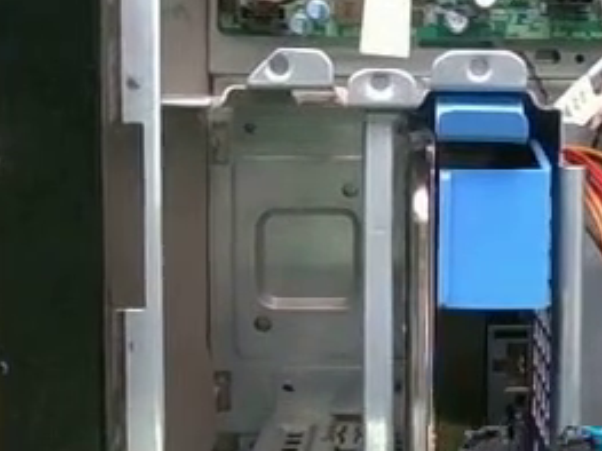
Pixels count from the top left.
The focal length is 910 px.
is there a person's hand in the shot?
no, no hand visible

Report the depth value at the point located at [490, 236]. [centimetres] Roughly is fine. Just the number.
17

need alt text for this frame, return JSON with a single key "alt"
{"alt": "Top-down view into a metal chassis with an empty bay on the left and a bright blue part on the right"}

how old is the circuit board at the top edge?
can't tell from a photo

Depth reading at pixel [557, 449]? [centimetres] Roughly is fine. Just the number.
16

